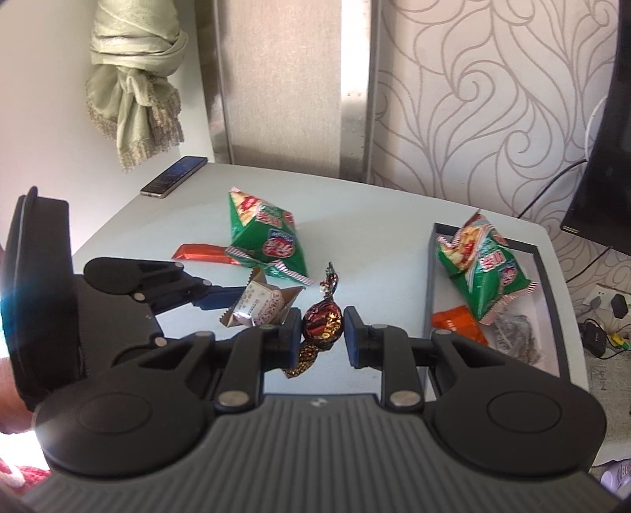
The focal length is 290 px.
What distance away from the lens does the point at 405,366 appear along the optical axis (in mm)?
70

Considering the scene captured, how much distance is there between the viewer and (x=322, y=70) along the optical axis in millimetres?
483

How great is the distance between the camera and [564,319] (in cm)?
29.2

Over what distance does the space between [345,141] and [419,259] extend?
0.292 meters

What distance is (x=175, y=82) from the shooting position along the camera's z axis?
0.639 metres

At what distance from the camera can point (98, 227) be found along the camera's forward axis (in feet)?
1.824

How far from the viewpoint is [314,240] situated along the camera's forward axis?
417 millimetres

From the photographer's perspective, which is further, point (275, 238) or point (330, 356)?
point (275, 238)

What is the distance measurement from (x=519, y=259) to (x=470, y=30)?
0.410 metres

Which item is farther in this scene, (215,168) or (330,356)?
(215,168)

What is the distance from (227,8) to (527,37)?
1.939ft

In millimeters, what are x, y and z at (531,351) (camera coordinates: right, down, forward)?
(230, 117, 242)

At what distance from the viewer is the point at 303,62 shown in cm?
48.3

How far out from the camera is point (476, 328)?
0.269 meters

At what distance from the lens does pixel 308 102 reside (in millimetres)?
535

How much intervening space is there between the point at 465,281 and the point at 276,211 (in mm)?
236

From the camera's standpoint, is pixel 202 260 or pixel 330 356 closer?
pixel 330 356

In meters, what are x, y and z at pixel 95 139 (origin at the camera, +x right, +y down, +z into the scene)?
(-0.505, -0.234, 0.479)

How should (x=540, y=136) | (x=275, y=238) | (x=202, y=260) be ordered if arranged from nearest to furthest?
(x=275, y=238)
(x=202, y=260)
(x=540, y=136)

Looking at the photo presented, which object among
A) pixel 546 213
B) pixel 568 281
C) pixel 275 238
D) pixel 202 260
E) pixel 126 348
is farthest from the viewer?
pixel 568 281

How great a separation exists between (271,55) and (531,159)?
1.874 ft

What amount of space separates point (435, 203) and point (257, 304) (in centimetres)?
39.0

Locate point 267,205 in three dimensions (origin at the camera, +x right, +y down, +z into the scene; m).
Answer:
(-0.064, -0.047, 0.344)
